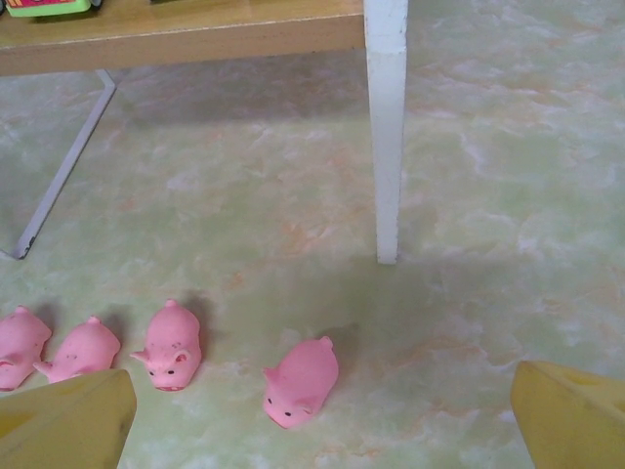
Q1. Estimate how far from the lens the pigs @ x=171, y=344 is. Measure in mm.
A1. Roughly 212 mm from the viewpoint.

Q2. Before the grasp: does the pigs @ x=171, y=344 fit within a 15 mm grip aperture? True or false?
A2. False.

